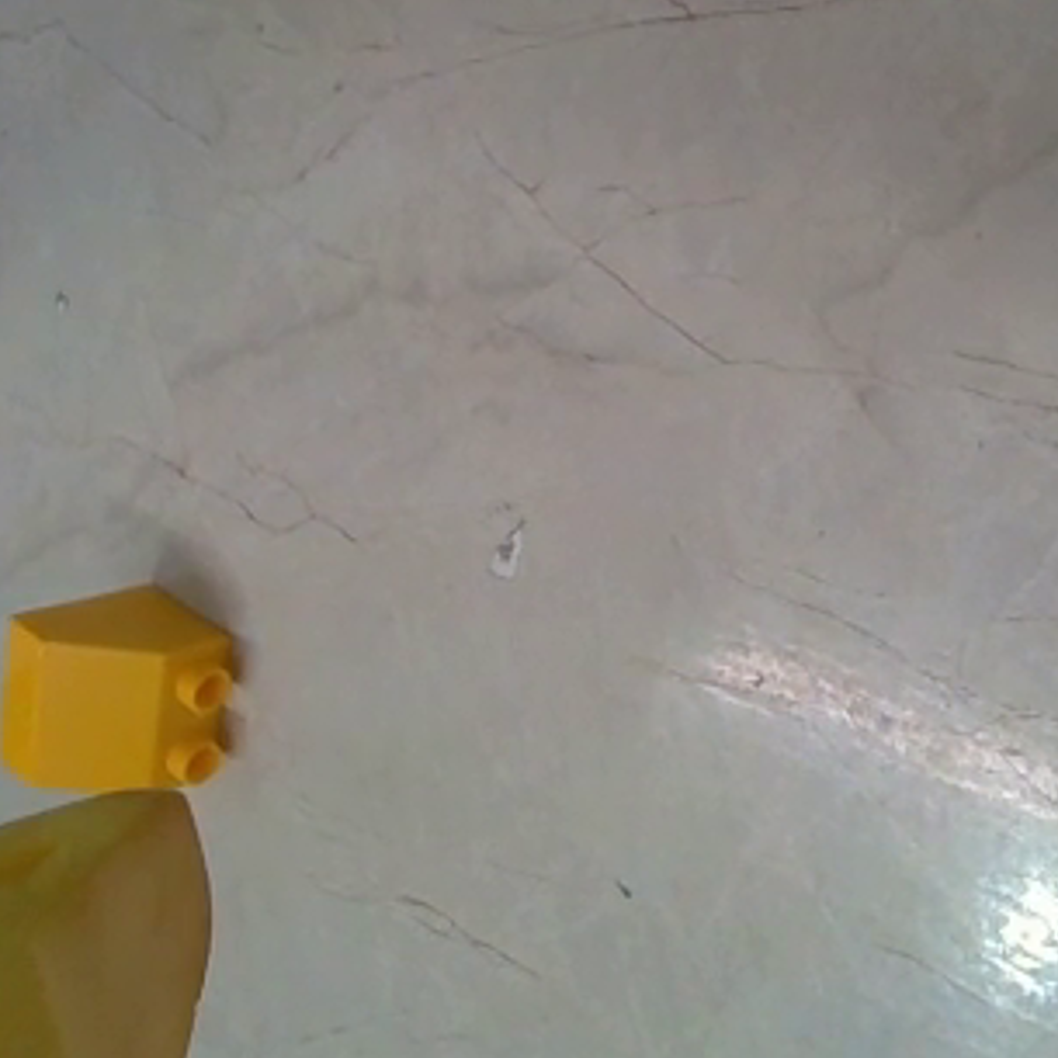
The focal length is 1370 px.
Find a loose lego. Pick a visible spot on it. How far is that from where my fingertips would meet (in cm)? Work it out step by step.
Where the fingertips would meet: pixel (682, 861), depth ~ 9.3 cm
Loose lego: pixel (105, 692), depth ~ 25.9 cm
Ahead = object depth - fingertip depth = 25.9 - 9.3 = 16.6 cm
Right of the fingertips ~ -10.7 cm
Down from the fingertips ~ 3.1 cm
Distance = sqrt(ahead**2 + right**2 + down**2) = sqrt(16.6**2 + (-10.7)**2 + 3.1**2) = 20.0 cm
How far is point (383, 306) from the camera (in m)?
0.242
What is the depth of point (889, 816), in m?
0.190
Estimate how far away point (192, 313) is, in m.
0.274
